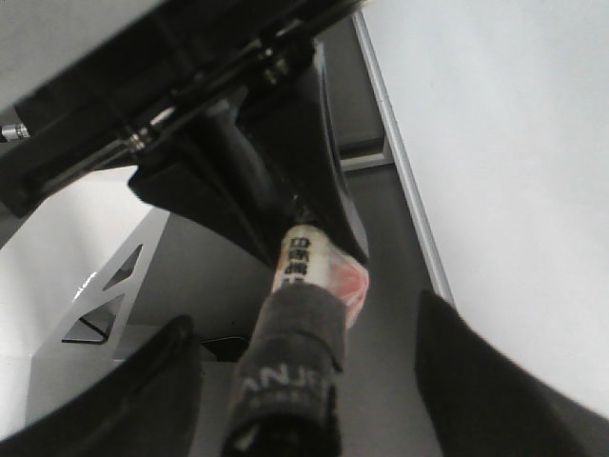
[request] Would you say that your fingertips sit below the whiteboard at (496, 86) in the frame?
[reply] Yes.
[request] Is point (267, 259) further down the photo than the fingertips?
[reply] No.
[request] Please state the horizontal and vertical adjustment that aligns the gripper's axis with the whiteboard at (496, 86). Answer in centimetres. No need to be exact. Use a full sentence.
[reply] In the gripper's own frame, pointing the fingers straight at the whiteboard at (496, 86) calls for a shift of 16cm right and 4cm up.
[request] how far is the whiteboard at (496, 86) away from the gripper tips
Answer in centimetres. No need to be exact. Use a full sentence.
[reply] The distance separating the whiteboard at (496, 86) from the fingertips is 35cm.
